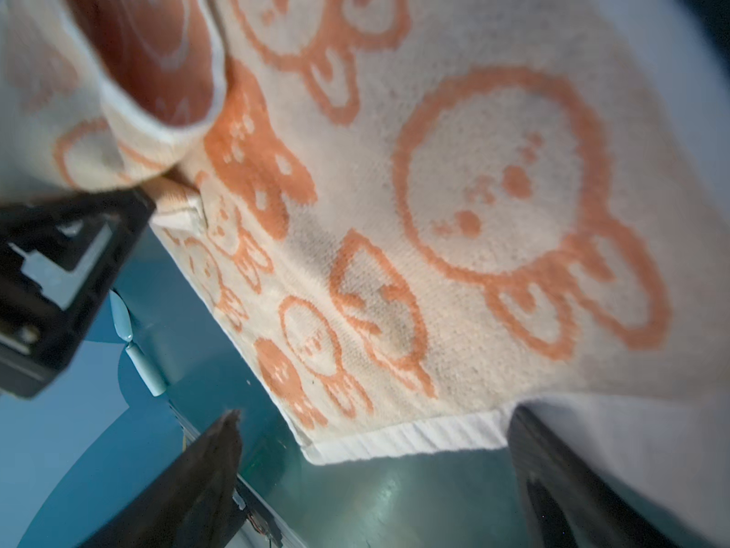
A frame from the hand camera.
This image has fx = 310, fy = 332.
Prompt: Is the cloth near (461, 242) to your left, gripper-wise? Return JSON.
Response: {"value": false}

Prompt: How far is the cloth near (461, 242) beyond where the jaws currently end, along the gripper axis? (in centimetres) Return JSON.
Response: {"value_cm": 0.8}

Prompt: How far is the cloth near (461, 242) displaced vertically from the end effector's aim, in the end effector frame? (in centimetres) Return JSON. Positive means up.
Response: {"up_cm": 5.5}

